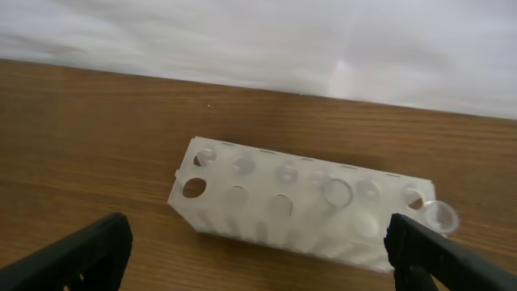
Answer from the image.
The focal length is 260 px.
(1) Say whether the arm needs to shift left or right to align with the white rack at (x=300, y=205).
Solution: right
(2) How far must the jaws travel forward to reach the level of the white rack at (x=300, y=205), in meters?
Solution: around 0.061 m
